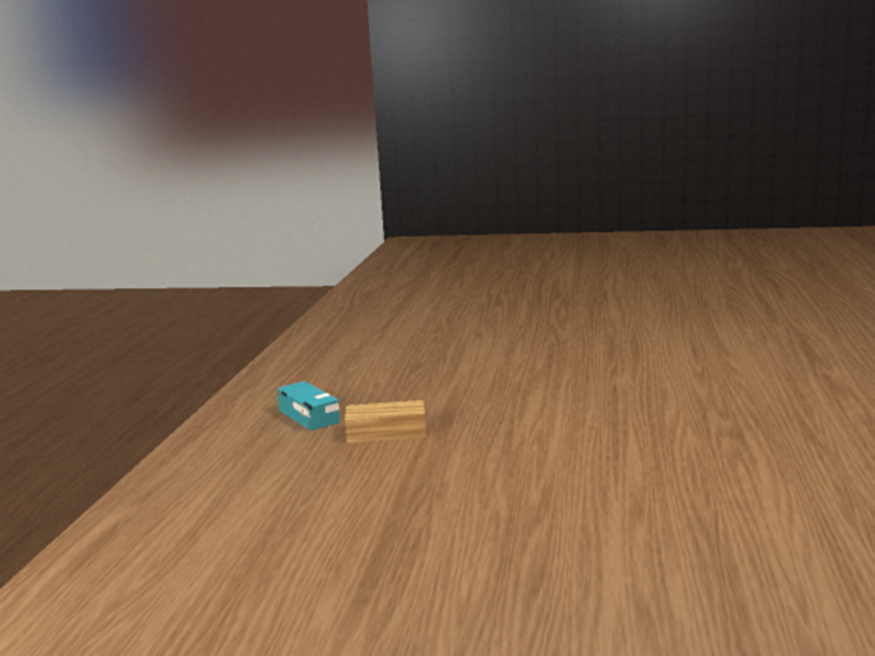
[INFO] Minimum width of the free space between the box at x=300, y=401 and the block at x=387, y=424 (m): 0.018 metres
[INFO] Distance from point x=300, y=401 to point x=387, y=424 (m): 0.105 metres
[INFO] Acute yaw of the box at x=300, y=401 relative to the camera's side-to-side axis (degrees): 56°
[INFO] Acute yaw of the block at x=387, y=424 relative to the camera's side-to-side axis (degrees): 3°
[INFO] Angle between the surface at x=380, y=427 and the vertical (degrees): 0°
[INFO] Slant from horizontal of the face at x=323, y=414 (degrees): 90°
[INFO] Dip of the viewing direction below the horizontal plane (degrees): 16°
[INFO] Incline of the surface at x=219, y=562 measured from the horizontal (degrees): 0°
